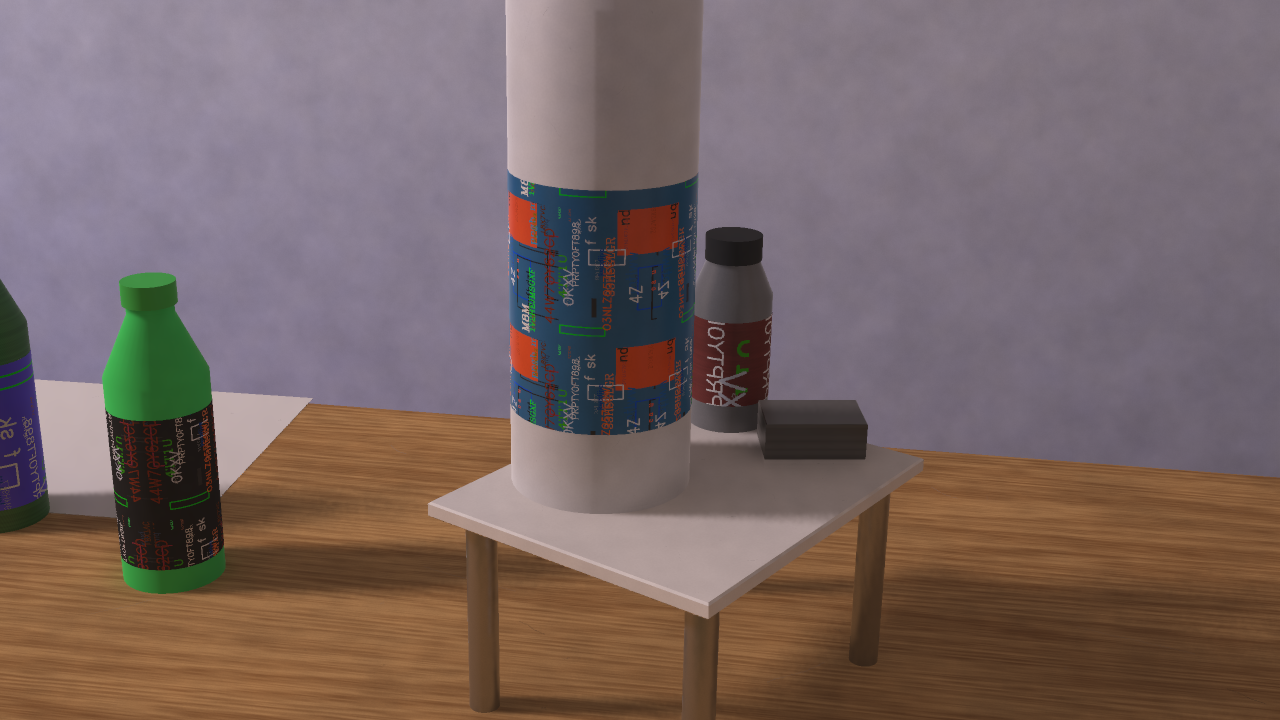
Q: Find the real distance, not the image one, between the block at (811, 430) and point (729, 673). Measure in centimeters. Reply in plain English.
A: approx 13.7 cm
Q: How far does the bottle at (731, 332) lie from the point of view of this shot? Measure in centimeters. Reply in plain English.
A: 80.4 cm or so.
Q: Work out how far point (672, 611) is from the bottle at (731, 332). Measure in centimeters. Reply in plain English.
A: Straight line: 17.4 cm.
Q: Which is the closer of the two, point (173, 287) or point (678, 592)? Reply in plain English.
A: Point (678, 592) sits closer.
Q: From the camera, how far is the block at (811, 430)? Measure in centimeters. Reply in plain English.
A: Close to 78.6 cm.
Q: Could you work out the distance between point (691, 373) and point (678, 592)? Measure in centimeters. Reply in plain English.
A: Around 12.6 cm.
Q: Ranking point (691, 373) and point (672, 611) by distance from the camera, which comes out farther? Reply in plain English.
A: It would be point (672, 611).
